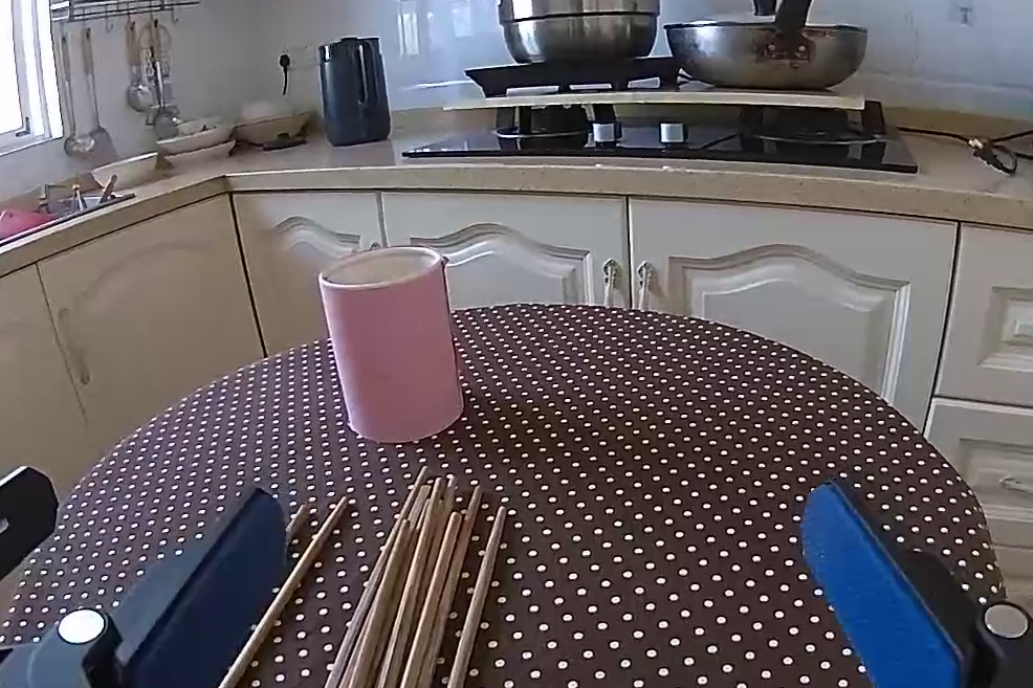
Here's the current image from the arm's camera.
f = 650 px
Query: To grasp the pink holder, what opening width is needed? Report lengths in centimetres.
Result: 7.6
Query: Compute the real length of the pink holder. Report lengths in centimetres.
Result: 13.3
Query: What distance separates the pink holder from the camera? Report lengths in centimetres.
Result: 37.6
